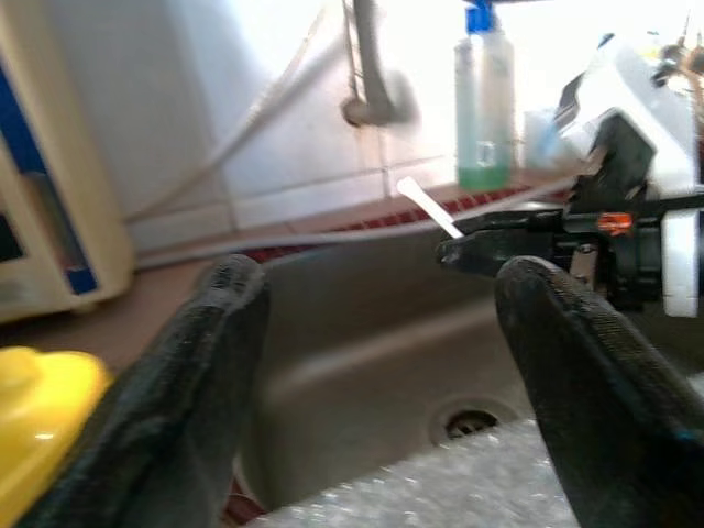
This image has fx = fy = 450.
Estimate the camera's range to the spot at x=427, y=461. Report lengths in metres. 0.145 meters.
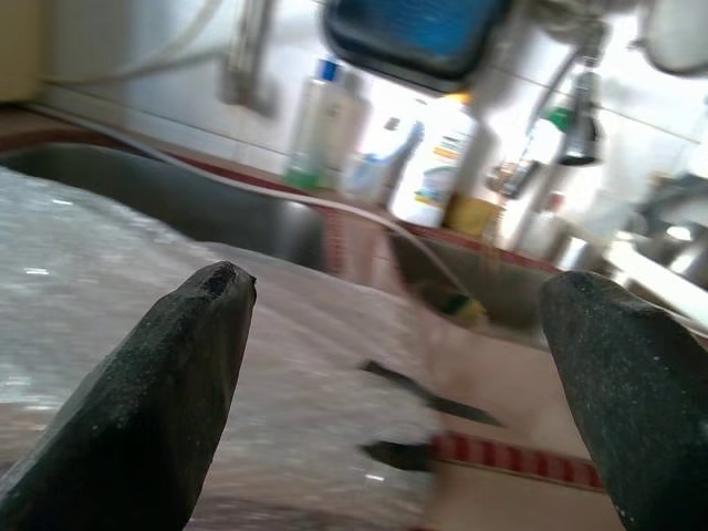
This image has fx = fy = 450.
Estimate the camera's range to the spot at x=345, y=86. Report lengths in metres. 0.712 meters.
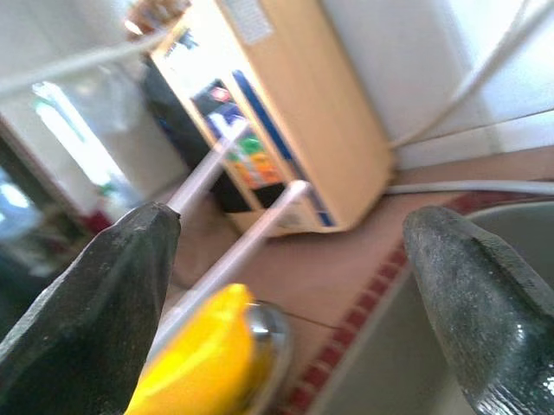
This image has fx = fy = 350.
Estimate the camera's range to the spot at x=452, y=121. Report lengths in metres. 0.385 meters.
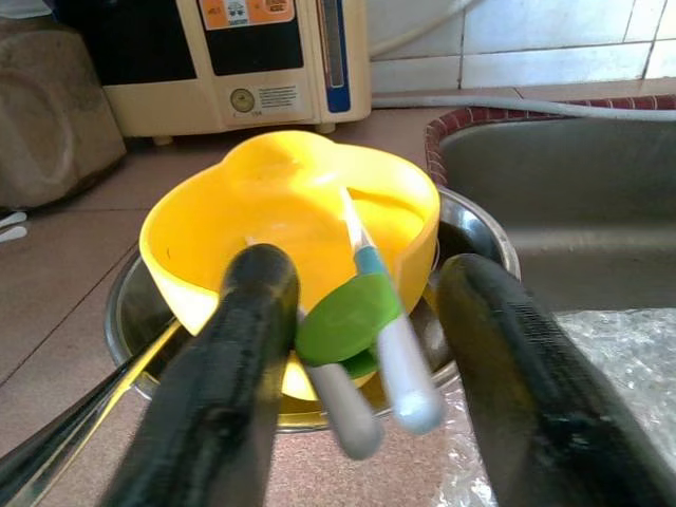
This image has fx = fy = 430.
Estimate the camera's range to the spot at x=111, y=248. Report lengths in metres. 0.260 meters.
